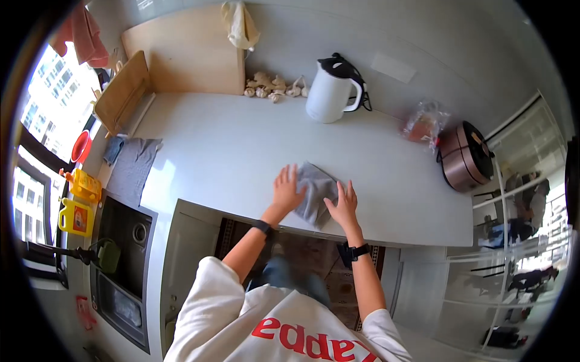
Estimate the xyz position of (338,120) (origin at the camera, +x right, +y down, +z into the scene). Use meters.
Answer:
(0.177, -0.267, 0.743)

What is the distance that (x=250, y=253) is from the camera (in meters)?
0.370

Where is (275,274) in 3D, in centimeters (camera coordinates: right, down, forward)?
(-7.3, 31.7, 59.3)

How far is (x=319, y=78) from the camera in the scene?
0.568m

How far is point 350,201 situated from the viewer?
49.5cm

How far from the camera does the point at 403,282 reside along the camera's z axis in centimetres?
120.0

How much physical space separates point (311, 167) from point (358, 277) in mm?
377

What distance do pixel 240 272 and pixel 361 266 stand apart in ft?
0.877

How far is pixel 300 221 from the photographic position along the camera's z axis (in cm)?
57.7

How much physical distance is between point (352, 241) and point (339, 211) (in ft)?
0.290

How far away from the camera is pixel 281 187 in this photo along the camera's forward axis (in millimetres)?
502

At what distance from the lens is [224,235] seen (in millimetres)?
1257

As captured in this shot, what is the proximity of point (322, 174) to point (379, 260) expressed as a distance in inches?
43.47

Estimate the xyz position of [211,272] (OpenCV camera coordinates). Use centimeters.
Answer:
(-15.0, 15.9, 27.9)

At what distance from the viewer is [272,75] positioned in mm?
673

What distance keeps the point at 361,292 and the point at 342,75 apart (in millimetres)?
615

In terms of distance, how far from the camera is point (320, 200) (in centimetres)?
59.5
